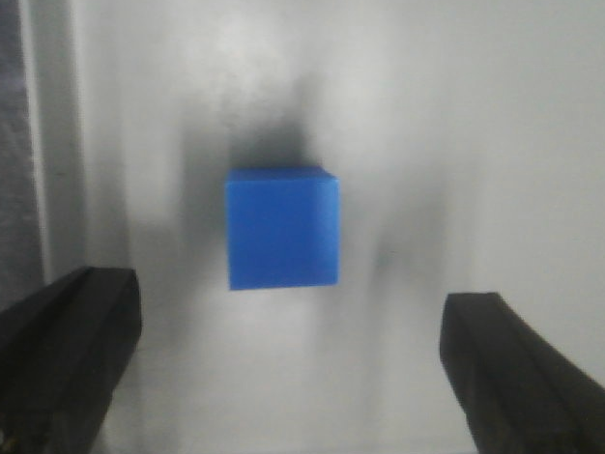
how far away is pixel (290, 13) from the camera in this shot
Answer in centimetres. 16.8 cm
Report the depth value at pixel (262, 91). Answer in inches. 6.8 in
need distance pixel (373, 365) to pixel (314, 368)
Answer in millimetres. 25 mm
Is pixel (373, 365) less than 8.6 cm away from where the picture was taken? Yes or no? No
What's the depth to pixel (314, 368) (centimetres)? 20.1 cm
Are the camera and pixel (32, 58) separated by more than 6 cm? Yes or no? Yes
